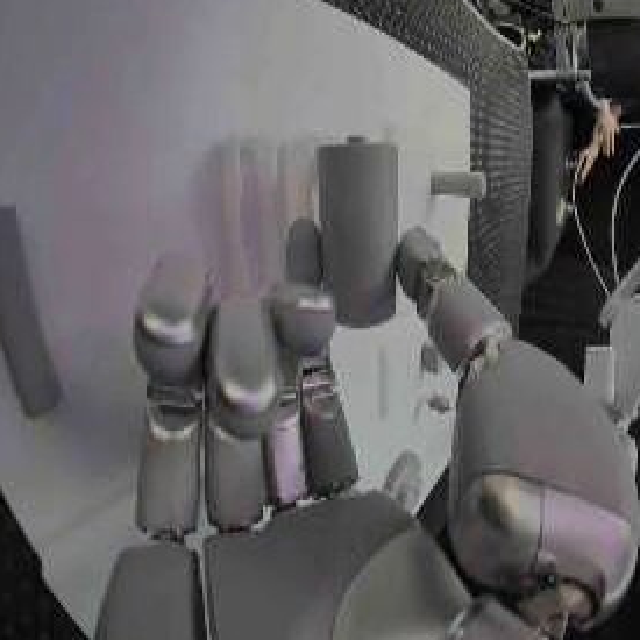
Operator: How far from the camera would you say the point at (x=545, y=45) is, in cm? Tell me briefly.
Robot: The range from the camera to the point at (x=545, y=45) is 104.0 centimetres.
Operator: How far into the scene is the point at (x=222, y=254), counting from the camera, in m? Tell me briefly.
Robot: The point at (x=222, y=254) sits 0.130 metres from the camera.
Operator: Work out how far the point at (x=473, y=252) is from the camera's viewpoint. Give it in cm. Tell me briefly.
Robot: Measured from the camera, the point at (x=473, y=252) is 32.5 centimetres away.
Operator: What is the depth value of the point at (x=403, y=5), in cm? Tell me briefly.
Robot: In camera coordinates, the point at (x=403, y=5) has a depth of 18.1 centimetres.
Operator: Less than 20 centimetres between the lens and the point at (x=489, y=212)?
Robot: no
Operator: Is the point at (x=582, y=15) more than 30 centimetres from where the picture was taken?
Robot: yes
